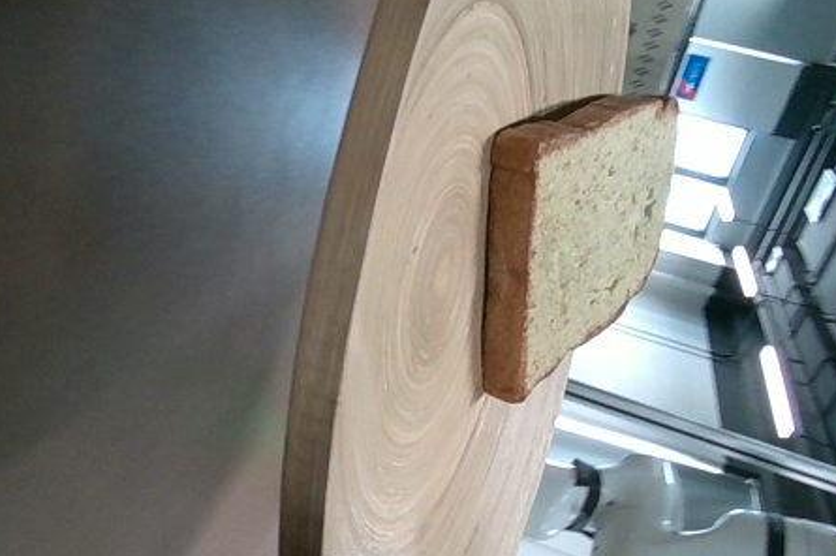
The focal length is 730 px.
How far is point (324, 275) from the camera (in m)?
0.12
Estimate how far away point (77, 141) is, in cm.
18.5
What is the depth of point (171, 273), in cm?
25.3
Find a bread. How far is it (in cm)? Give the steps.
Position in the image: (575, 235)
Edge pixels: (573, 349), (585, 98)
Size in the image = sqrt((585 - 573)^2 + (349 - 98)^2) = 251 px
Physical size: about 9.3 cm
Distance = focal length * physical size / size in the image = 730 * 9.3 / 251 = 27.0 cm
